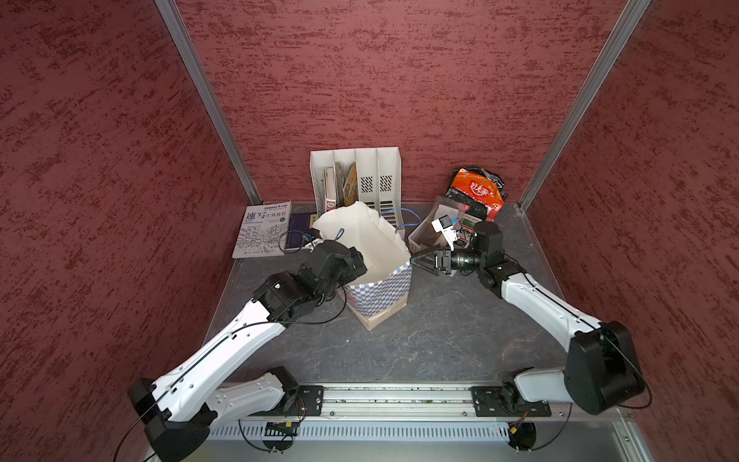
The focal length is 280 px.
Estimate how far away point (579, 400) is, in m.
0.454
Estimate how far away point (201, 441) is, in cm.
43.9
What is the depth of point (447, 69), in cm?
83.9
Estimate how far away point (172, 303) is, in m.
0.758
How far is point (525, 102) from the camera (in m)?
0.918
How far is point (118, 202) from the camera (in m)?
0.600
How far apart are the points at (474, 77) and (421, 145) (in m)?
0.278
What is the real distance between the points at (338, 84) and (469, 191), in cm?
58.1
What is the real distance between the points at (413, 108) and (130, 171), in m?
0.791
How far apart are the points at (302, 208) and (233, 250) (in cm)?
31.9
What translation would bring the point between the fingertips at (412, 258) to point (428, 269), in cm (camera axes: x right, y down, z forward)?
3.1, 2.1, -6.8
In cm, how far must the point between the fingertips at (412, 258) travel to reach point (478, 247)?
17.2
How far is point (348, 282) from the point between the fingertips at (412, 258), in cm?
21.0
